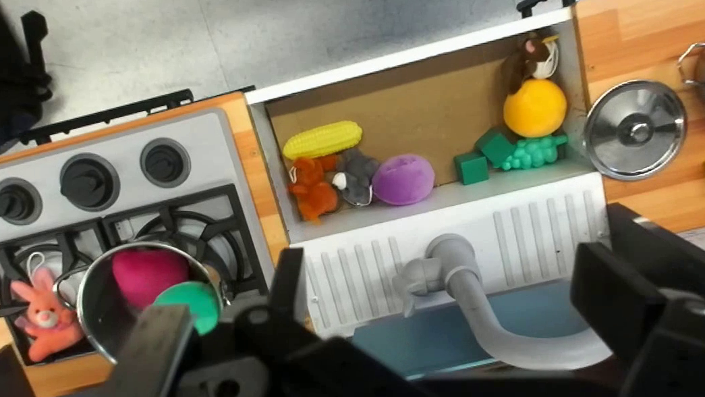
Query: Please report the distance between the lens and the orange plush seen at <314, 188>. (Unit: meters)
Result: 0.571 meters.
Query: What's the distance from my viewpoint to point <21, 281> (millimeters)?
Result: 499 millimeters or so.
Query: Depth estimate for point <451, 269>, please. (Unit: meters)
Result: 0.464 meters from the camera.
